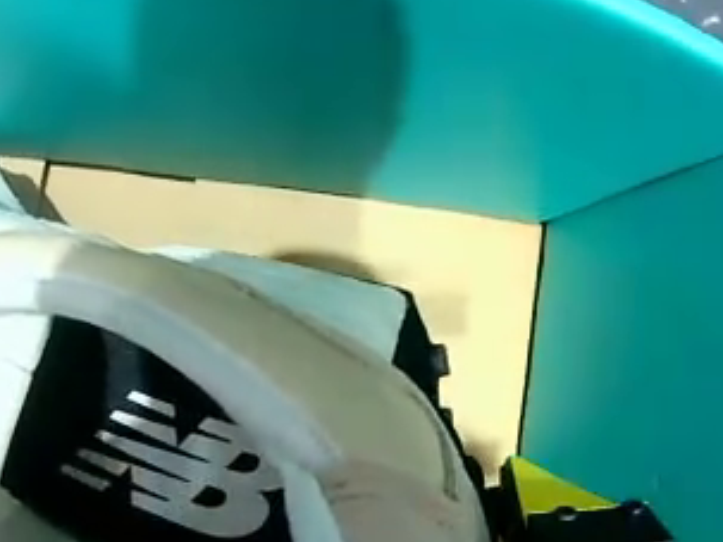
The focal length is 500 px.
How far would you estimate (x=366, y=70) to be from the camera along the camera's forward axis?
0.332 ft

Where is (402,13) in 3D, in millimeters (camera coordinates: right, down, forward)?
(5, -45, 80)

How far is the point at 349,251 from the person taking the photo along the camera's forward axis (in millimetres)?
193

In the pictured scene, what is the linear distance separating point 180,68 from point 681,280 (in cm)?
14.1

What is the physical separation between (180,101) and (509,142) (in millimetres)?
88

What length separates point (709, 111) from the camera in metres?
0.088

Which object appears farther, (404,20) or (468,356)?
(468,356)

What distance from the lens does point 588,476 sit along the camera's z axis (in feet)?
0.492

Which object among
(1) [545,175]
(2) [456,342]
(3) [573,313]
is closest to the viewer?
(1) [545,175]

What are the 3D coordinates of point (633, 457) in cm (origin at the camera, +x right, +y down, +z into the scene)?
(8.0, 5.7, 12.9)

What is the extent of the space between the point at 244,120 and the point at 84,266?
0.071 metres

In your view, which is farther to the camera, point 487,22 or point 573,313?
point 573,313

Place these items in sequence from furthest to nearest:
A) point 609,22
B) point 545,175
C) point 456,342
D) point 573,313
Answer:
point 456,342 > point 573,313 > point 545,175 > point 609,22

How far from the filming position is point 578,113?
0.105 meters

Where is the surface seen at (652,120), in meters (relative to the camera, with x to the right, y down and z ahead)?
(0.066, -0.036, 0.100)

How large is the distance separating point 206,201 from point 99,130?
0.053 m

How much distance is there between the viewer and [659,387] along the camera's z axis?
0.123 meters

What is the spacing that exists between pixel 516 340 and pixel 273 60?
150mm

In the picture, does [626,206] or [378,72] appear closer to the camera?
[378,72]

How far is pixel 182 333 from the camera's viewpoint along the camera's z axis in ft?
0.228

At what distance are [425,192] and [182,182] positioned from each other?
93 millimetres

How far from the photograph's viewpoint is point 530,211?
0.187 m

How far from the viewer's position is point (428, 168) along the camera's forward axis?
0.511 feet
